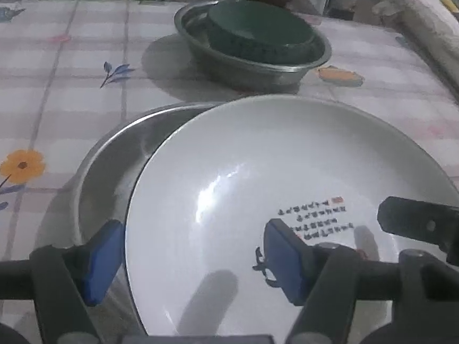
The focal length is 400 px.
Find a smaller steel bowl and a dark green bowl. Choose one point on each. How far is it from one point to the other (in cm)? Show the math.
Smaller steel bowl: at (245, 72), depth ≈ 36.3 cm
Dark green bowl: at (261, 27), depth ≈ 39.4 cm
Gap across the image ≈ 5.7 cm
Depth gap = 39.4 − 36.3 = 3.1 cm
Straight-line distance = √(gap across the image² + depth gap²) = √(5.7² + 3.1²) = 6.5 cm
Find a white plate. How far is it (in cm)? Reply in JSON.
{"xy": [271, 176], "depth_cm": 20.3}
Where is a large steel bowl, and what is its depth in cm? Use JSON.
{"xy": [112, 165], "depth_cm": 24.4}
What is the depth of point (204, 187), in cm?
18.9
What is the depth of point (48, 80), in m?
0.368
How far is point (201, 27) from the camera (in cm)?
41.1
